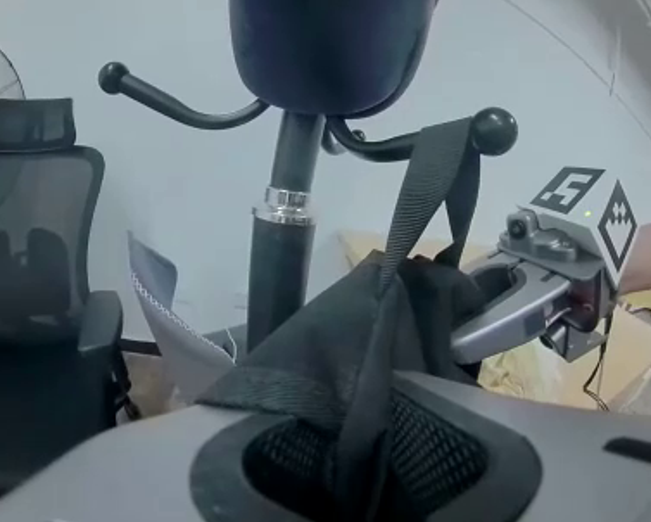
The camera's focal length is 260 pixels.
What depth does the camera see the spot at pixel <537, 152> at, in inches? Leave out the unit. 46.2
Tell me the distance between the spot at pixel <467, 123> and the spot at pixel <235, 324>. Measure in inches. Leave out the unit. 51.5
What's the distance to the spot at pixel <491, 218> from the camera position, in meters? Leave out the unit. 1.285
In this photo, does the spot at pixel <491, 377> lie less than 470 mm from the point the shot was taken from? yes
